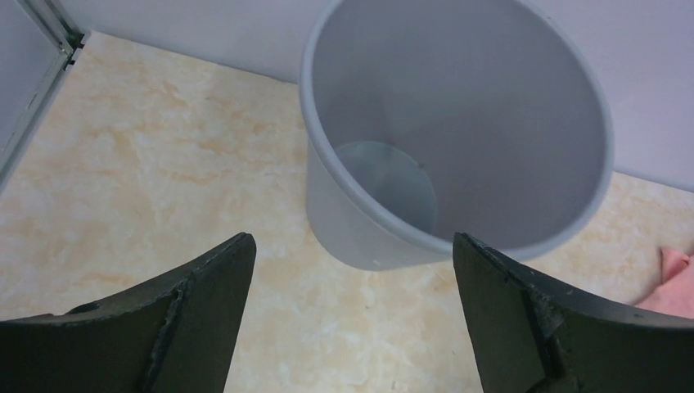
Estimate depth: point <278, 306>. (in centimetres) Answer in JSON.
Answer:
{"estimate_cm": 43.5}
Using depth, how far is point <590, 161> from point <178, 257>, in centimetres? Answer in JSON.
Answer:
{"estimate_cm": 44.0}
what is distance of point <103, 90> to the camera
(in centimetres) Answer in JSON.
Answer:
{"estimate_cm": 47.7}
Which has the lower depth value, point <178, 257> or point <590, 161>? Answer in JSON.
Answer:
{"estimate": "point <590, 161>"}
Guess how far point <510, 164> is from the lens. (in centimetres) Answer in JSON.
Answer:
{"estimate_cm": 35.8}
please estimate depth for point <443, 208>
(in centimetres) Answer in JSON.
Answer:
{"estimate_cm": 50.4}
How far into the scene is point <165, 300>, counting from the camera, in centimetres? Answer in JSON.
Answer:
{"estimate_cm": 8.0}
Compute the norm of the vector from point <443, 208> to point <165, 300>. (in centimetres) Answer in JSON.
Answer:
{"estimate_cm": 45.7}
